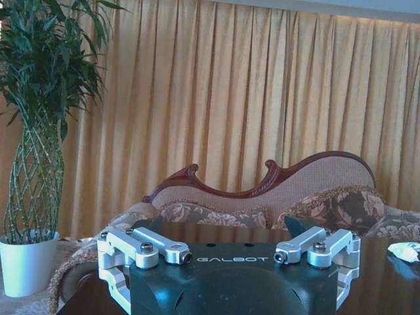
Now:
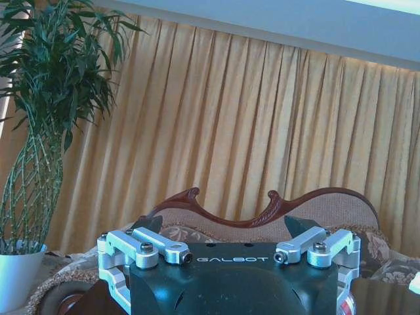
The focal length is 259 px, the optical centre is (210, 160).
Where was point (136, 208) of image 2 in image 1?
[139, 189]
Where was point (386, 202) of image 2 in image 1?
[382, 160]
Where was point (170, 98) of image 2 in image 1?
[160, 77]
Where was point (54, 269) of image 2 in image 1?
[68, 253]
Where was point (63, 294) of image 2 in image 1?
[80, 275]
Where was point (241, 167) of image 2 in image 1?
[237, 140]
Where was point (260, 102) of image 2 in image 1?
[251, 71]
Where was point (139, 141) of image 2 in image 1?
[134, 123]
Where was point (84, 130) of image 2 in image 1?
[78, 118]
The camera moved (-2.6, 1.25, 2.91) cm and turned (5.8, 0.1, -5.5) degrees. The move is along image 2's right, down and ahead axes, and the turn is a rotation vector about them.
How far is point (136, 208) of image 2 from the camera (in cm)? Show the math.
Match in image 1: (139, 189)
Lens distortion: small
Corrected for the turn = (139, 189) rotated by (-5.8, -0.1, 5.5) degrees = (134, 209)
Shift in x = 134 - 136 = -2 px, too small to triangulate
Depth by eye ~ 234.7 cm
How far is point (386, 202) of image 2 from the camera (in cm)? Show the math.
Match in image 1: (382, 160)
Lens distortion: small
Corrected for the turn = (382, 160) rotated by (-5.8, -0.1, 5.5) degrees = (381, 203)
Shift in x = 381 - 386 = -5 px, too small to triangulate
Depth by eye ~ 244.3 cm
